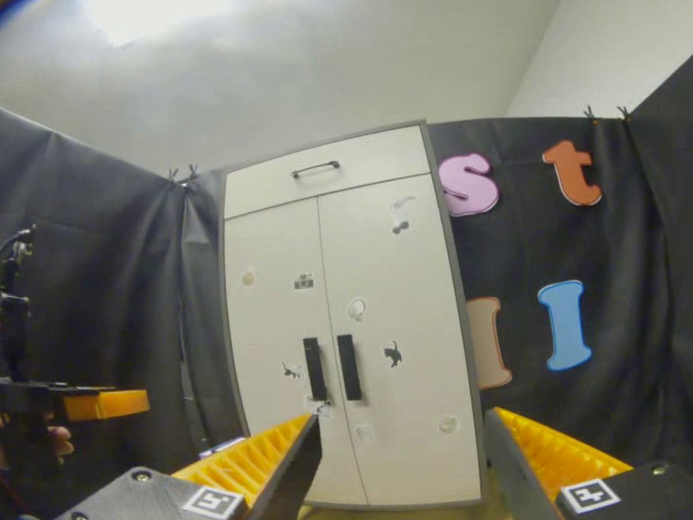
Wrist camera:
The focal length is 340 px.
Input: Quick one: the spot at pixel (242, 99) or the cabinet @ (344, 333), which is farther out from the camera? Reply in plain English.
Output: It would be the spot at pixel (242, 99).
Input: Can you tell me which is farther away, the spot at pixel (206, 396) or the spot at pixel (397, 239)? Reply in plain English.
Output: It would be the spot at pixel (206, 396).
Input: what's the real distance the spot at pixel (216, 65) to the spot at pixel (274, 58)
I need it in feet. Reply in plain English.
Output: Around 1.4 ft, point to point.
Input: The spot at pixel (274, 58) — depth (feet)? Reply in plain English.
Output: About 6.1 ft.
Input: What distance is the spot at pixel (216, 65) from the camera at (feet)? Reply in plain English.
Output: I'd estimate 6.0 ft.
